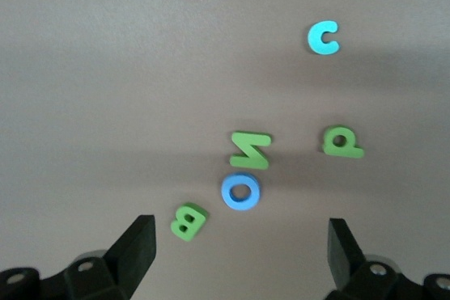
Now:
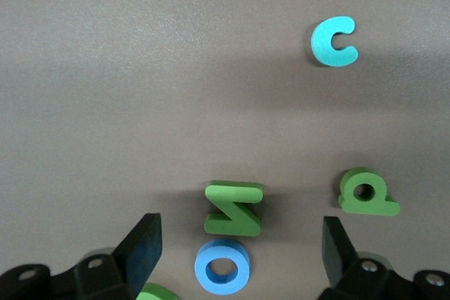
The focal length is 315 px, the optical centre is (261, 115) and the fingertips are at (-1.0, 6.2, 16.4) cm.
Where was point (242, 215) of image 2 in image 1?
[256, 154]
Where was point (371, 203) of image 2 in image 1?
[344, 148]
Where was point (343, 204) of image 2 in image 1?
[325, 148]
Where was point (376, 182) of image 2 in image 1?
[348, 134]
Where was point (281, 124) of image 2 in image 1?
[284, 93]
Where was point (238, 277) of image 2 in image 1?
[251, 198]
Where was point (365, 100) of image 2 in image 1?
[343, 78]
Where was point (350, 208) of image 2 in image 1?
[329, 151]
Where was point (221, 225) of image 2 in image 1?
[241, 160]
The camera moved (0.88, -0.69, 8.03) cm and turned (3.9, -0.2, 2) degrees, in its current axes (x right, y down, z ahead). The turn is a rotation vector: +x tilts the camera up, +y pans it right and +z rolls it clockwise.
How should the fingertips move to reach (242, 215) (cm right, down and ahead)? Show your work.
Match in image 1: (256, 154)
Lens distortion: small
Corrected for the turn = (256, 154) rotated by (-3.9, 0.2, -2) degrees = (259, 176)
Shift in y = 176 − 215 = -39 px
Pixels from centre = 176 − 115 = 61 px
Depth = (focal length × move down − pixels from centre × move ahead) ÷ shift = (315 × (-0.69) − 61 × 8.03) ÷ (-39) = (-217.35 − 489.83) ÷ (-39) = -707.18 ÷ (-39) = 18.1 cm
Right of the camera = (x − centre x) × depth ÷ focal length = (242 − 261) × 18.1 ÷ 315 = -1.1 cm
Down from the camera = (y − centre y) × depth ÷ focal length = (215 − 115) × 18.1 ÷ 315 = 5.7 cm
From the fingertips = (right, down, depth) − fingertips = (-1.1, 5.7, 18.1) − (-1.0, 6.2, 16.4) = (-0.1, -0.5, 1.7) cm
Between the fingers? no
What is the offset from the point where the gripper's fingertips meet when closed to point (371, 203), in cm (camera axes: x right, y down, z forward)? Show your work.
Match in image 1: (344, 148)
Lens distortion: small
Corrected for the turn = (344, 148) rotated by (-3.9, 0.2, -2) degrees = (347, 167)
Shift in y = 167 − 203 = -36 px
Pixels from centre = 167 − 115 = 52 px
Depth = (focal length × move down − pixels from centre × move ahead) ÷ shift = (315 × (-0.69) − 52 × 8.03) ÷ (-36) = (-217.35 − 417.56) ÷ (-36) = -634.91 ÷ (-36) = 17.6 cm
Right of the camera = (x − centre x) × depth ÷ focal length = (371 − 261) × 17.6 ÷ 315 = 6.1 cm
Down from the camera = (y − centre y) × depth ÷ focal length = (203 − 115) × 17.6 ÷ 315 = 4.9 cm
From the fingertips = (right, down, depth) − fingertips = (6.1, 4.9, 17.6) − (-1.0, 6.2, 16.4) = (7.1, -1.3, 1.2) cm
Between the fingers? no
